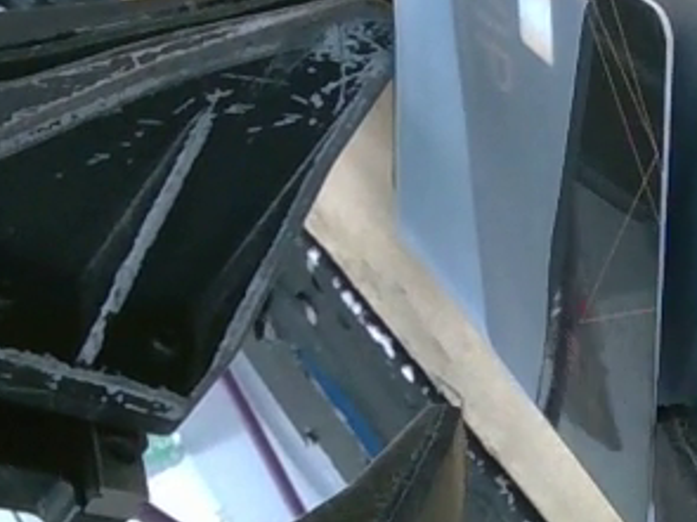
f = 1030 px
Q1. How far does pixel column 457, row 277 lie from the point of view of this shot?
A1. 179 mm.

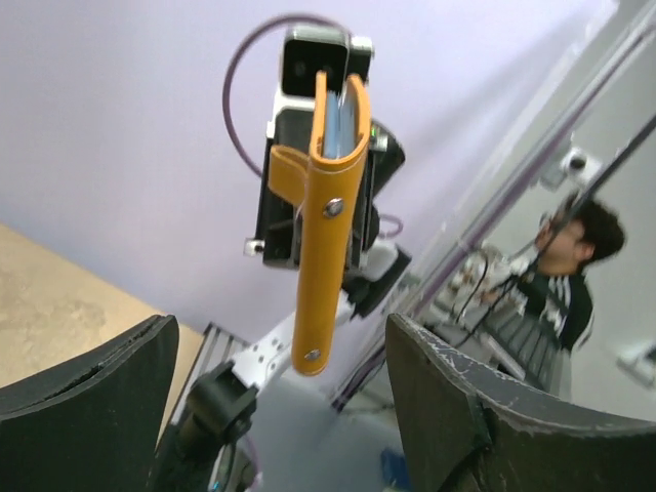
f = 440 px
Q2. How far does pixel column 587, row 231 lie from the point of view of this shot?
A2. 1506 mm.

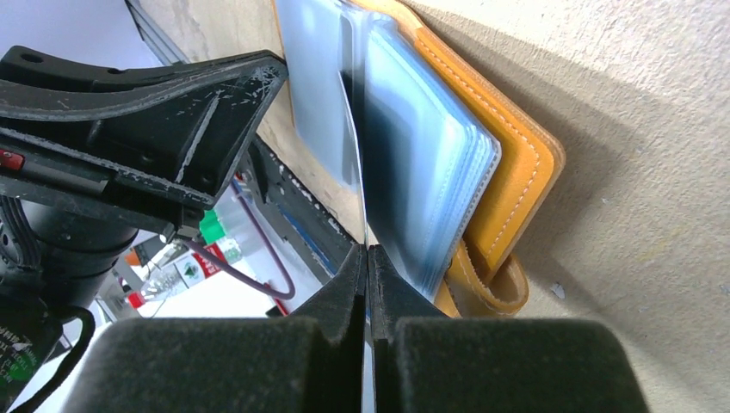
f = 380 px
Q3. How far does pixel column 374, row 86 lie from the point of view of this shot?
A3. 123 mm.

